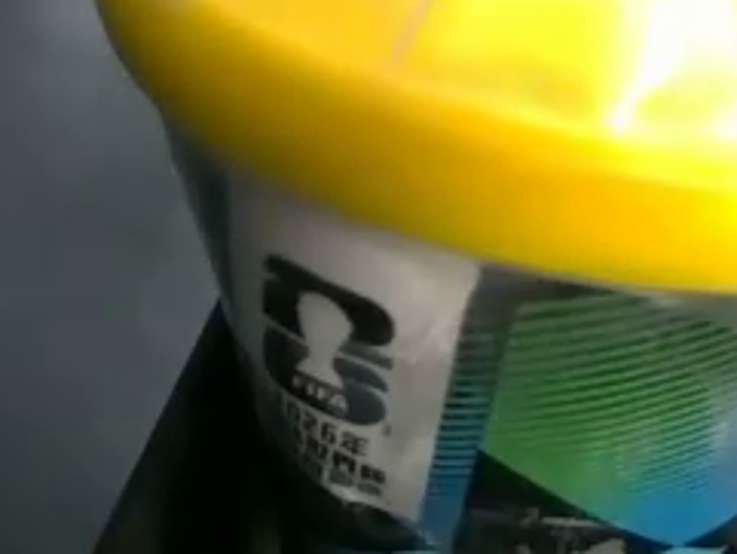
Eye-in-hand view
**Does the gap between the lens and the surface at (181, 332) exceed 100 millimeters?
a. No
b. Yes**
b.

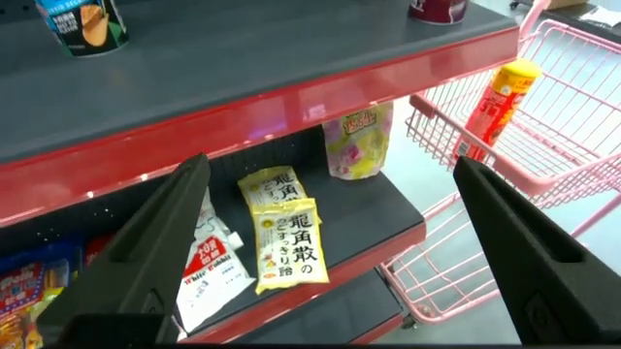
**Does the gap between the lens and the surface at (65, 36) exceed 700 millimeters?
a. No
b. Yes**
a.

